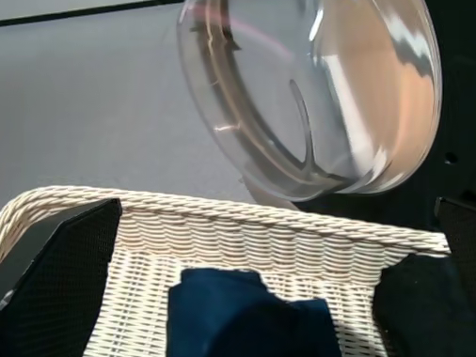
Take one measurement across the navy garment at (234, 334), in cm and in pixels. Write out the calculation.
True span: about 12.7 cm
Edge pixels: (167, 334), (335, 334)
Span in the image = 335 - 167 = 168 px
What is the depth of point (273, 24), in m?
0.309
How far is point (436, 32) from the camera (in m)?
0.238
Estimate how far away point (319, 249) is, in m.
0.309
